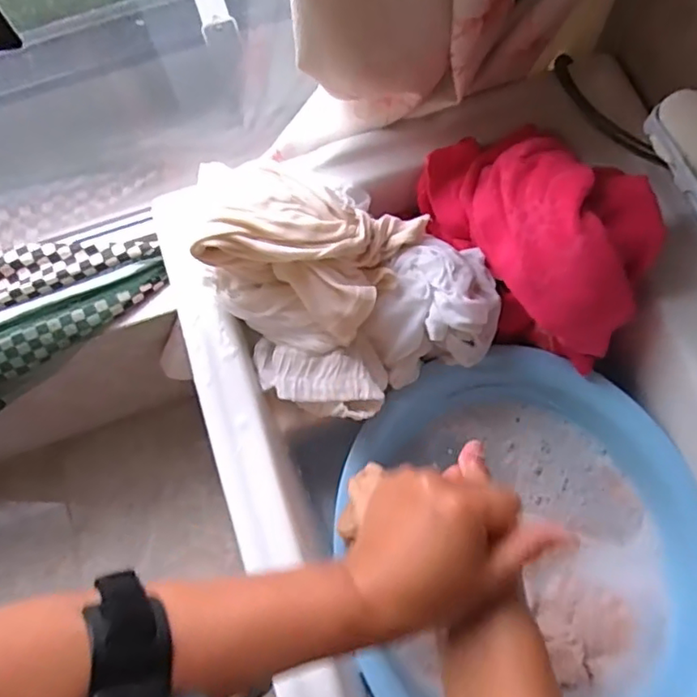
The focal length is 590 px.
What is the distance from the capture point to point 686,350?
55.1cm

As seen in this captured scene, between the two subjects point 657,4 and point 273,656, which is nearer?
point 273,656

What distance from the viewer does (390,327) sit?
0.550 m

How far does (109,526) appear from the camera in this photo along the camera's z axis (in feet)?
4.213

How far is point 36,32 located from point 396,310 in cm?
79.5

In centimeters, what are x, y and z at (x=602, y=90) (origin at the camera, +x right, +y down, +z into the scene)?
(26.3, -26.9, 61.0)

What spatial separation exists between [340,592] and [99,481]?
3.639 feet

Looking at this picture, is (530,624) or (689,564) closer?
(530,624)

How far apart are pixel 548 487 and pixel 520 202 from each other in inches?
11.91

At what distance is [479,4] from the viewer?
0.446 meters

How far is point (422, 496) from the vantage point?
0.339 meters

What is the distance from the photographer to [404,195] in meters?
0.607

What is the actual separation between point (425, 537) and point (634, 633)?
37.9 centimetres

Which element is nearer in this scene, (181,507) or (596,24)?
(596,24)

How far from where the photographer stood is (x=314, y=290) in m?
0.496

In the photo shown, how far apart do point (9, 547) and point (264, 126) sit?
110.3cm

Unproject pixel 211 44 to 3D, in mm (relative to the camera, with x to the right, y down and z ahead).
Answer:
(-205, -453, 852)

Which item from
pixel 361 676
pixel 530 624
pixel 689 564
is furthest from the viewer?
pixel 689 564

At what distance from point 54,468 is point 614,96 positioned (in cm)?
122.7

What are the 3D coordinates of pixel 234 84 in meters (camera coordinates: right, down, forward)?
(-0.179, -0.414, 0.899)

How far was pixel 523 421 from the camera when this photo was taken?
2.110 ft

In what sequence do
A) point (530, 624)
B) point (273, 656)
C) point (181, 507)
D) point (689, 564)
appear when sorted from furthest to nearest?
point (181, 507), point (689, 564), point (530, 624), point (273, 656)

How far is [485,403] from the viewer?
643 millimetres
